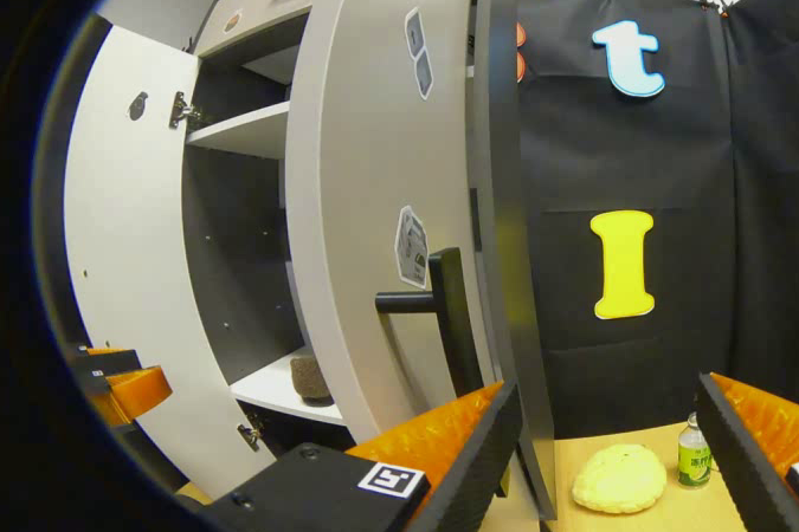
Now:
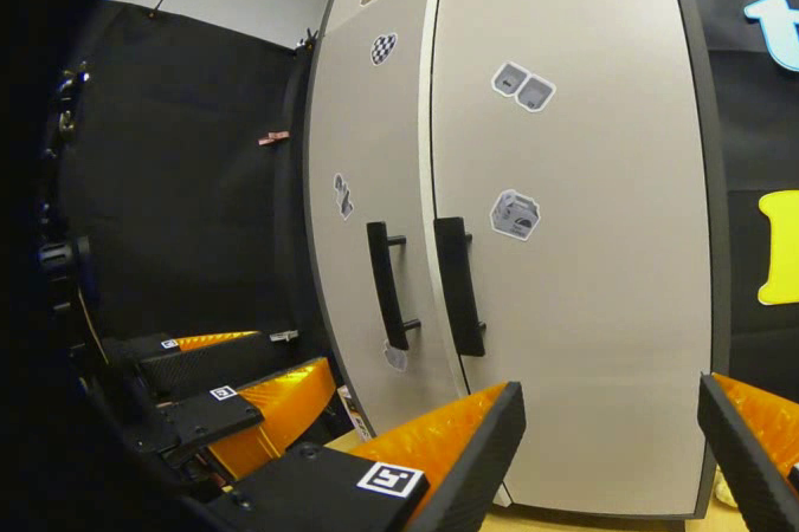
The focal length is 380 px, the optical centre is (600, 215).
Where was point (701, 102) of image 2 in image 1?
[473, 138]
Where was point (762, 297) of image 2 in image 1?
[599, 312]
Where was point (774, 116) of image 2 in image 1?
[607, 139]
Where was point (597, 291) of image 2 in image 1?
hidden
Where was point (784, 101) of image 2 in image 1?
[622, 124]
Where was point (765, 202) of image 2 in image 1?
[596, 222]
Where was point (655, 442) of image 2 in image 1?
hidden
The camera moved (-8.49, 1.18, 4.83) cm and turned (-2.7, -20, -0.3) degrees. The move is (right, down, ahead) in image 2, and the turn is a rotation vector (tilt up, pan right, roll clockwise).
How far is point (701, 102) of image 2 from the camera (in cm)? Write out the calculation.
In image 1: (473, 138)
Lens distortion: too large to triangulate
Estimated depth ~ 30.9 cm
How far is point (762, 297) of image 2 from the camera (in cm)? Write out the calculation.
In image 1: (599, 312)
Lens distortion: too large to triangulate
Estimated depth ~ 88.4 cm
